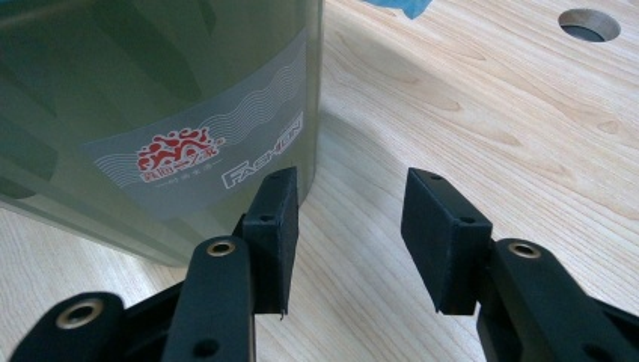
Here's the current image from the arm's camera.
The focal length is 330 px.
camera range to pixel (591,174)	221 mm.
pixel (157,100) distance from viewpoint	95 mm.
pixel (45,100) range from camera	79 mm.
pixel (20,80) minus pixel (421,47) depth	-223 mm.
